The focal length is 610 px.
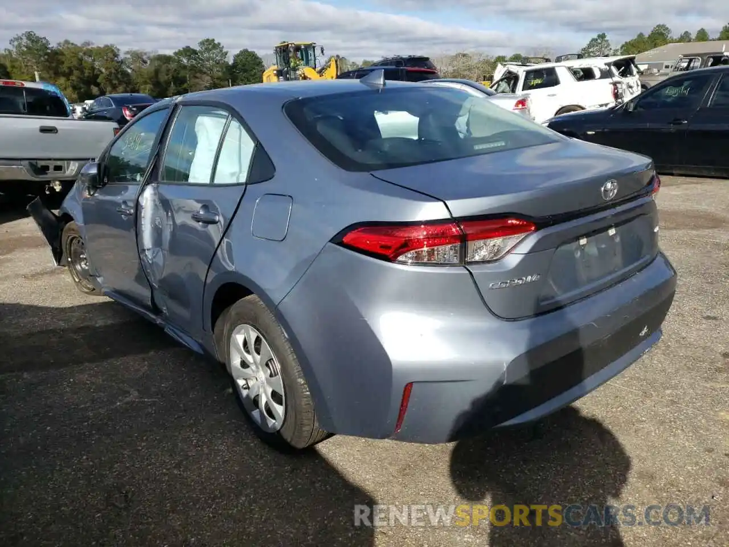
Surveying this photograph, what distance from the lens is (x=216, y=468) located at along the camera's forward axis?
2.67 meters

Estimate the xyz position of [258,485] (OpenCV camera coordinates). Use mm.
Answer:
(-446, 890, 2547)

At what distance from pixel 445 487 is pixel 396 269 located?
1014 millimetres

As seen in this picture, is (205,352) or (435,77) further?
(435,77)

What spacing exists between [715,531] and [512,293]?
113cm

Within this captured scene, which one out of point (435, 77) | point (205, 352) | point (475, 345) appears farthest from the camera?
point (435, 77)

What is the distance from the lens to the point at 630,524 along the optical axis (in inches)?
87.8

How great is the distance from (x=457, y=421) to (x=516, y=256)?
0.61m

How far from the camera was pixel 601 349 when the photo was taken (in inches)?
93.2

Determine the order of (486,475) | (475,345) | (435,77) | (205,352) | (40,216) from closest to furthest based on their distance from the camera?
(475,345)
(486,475)
(205,352)
(40,216)
(435,77)

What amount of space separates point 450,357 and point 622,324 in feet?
2.75

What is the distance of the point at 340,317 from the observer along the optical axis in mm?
2166

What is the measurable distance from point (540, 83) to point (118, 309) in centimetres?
1141

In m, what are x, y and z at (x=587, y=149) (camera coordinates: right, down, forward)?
(1.01, -0.56, 2.74)

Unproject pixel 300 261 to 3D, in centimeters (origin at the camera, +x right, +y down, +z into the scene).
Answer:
(-24, -4, 230)

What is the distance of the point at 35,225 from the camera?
786cm

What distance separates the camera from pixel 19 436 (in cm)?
297

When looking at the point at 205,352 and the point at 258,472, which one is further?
the point at 205,352

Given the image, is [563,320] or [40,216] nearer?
[563,320]

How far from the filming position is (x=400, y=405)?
2121 millimetres

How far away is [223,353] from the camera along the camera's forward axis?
9.73 ft

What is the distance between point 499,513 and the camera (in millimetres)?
2326

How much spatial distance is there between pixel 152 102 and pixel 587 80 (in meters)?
12.8
